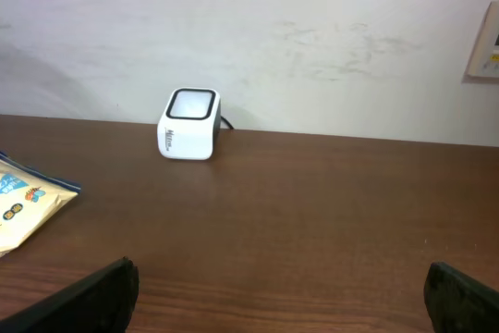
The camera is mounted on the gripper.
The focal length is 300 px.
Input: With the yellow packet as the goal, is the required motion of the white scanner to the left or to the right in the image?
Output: Left.
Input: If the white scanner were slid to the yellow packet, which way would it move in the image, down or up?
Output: Down.
